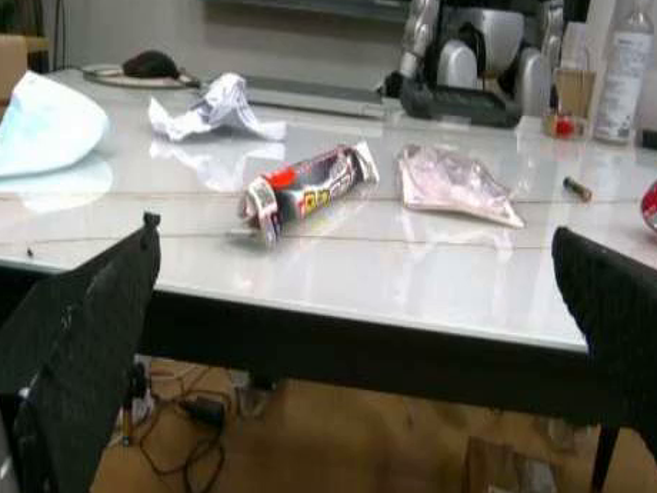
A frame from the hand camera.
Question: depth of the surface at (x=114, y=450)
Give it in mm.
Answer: About 1245 mm

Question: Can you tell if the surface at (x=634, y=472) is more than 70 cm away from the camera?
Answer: Yes

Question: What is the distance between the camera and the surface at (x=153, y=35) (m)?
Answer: About 2.533 m

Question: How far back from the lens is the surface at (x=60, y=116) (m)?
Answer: About 0.427 m

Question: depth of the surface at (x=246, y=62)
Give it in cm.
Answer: About 255.5 cm

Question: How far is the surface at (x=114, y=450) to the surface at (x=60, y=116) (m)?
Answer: About 1.023 m

